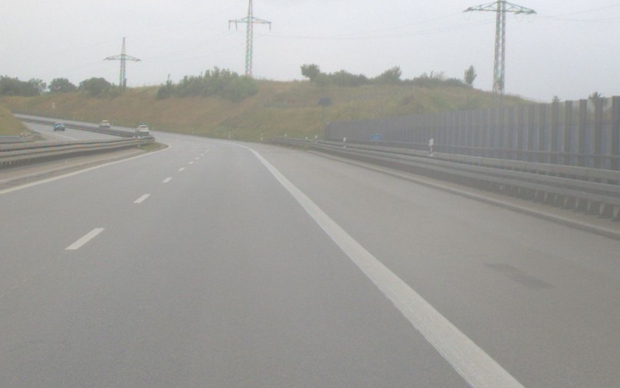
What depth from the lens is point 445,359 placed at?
551 inches

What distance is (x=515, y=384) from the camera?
41.4 feet

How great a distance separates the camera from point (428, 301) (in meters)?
18.8

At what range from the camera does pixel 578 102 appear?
163ft

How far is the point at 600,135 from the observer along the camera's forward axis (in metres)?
45.5

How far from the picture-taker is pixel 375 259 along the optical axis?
976 inches

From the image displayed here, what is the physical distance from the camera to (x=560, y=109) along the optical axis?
5154 centimetres

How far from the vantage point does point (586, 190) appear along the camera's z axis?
3822 cm
